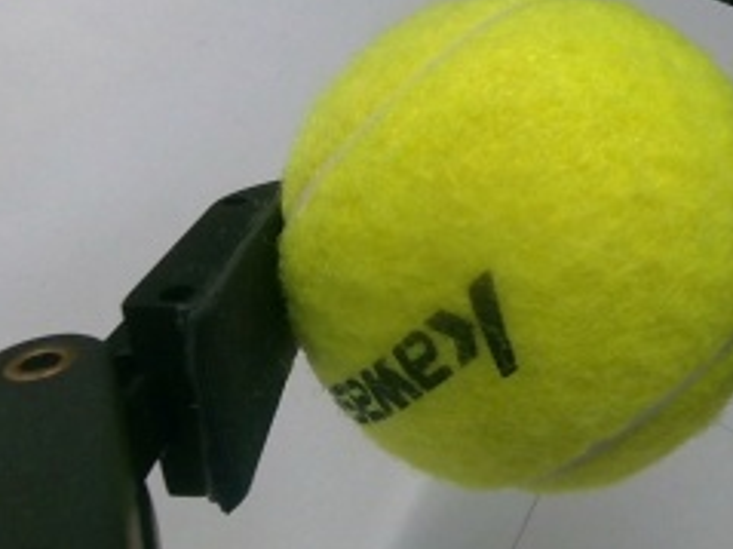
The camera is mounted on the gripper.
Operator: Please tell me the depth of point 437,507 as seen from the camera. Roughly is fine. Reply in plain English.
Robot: The picture puts point 437,507 at a depth of 188 mm.
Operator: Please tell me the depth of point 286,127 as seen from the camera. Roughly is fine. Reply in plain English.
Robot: The picture puts point 286,127 at a depth of 275 mm.
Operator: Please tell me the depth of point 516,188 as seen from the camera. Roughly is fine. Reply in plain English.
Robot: The picture puts point 516,188 at a depth of 73 mm.
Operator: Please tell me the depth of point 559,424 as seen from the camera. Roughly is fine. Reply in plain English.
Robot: The picture puts point 559,424 at a depth of 80 mm.
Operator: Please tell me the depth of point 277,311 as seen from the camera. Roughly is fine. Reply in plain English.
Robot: The picture puts point 277,311 at a depth of 100 mm.
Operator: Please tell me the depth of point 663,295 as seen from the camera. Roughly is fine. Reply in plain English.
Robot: The picture puts point 663,295 at a depth of 73 mm.
